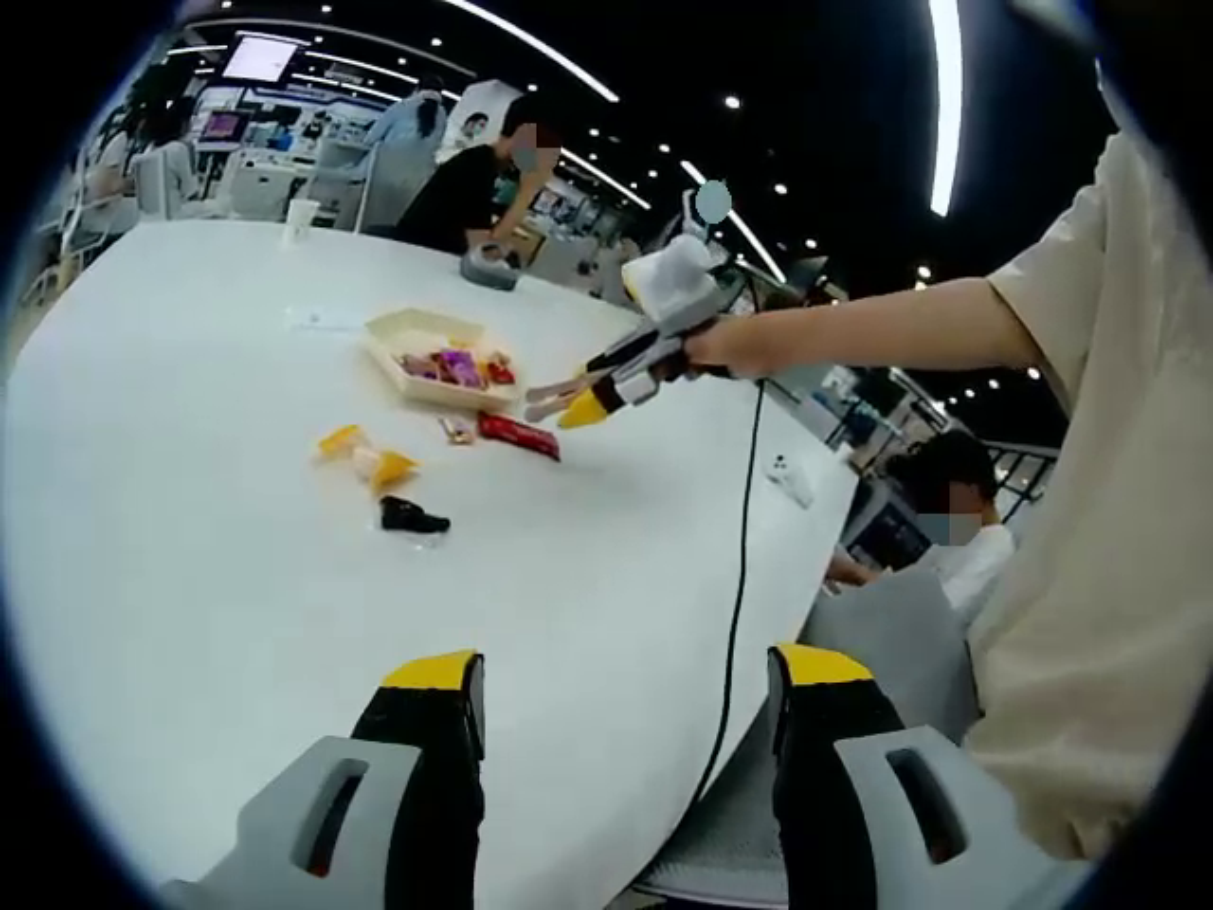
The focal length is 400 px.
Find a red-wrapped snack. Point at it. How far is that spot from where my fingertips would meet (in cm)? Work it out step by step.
Where the fingertips would meet: at (610, 621), depth: about 12.4 cm
Red-wrapped snack: at (499, 427), depth: about 38.7 cm
Forward = object depth - fingertip depth = 38.7 - 12.4 = 26.3 cm
Right of the fingertips: about -11.6 cm
Down from the fingertips: about -8.9 cm
Straight-line distance = sqrt(forward^2 + right^2 + down^2) = sqrt(26.3^2 + (-11.6)^2 + (-8.9)^2) = 30.1 cm
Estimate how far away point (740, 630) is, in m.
0.349
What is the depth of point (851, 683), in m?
0.075
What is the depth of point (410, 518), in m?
0.245
